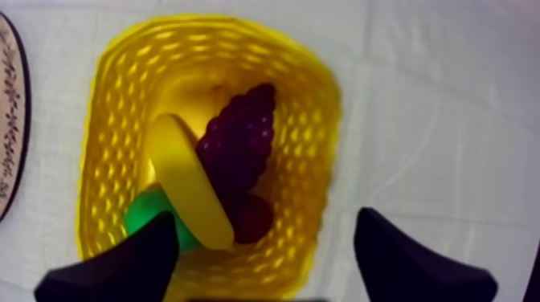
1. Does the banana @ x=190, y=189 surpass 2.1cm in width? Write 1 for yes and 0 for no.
1
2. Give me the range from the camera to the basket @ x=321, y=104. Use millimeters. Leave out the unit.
241
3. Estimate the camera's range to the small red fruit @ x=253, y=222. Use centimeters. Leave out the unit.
26.9
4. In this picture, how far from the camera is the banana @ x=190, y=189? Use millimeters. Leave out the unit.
233
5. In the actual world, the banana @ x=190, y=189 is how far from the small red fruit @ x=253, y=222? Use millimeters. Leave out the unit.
67
